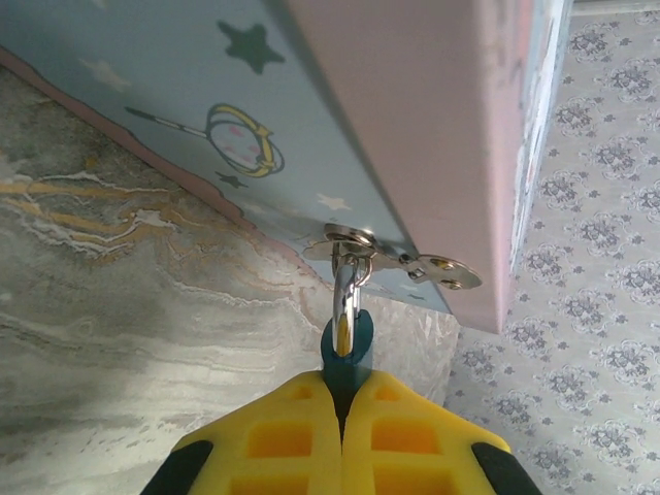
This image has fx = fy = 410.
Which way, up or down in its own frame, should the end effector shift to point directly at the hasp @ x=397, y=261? up
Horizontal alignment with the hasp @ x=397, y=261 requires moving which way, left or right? right
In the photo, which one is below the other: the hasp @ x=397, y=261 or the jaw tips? the jaw tips
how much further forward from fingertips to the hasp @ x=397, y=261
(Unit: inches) 0.7
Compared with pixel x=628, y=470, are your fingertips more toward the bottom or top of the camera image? top
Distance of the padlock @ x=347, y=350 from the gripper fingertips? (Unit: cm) 1.5
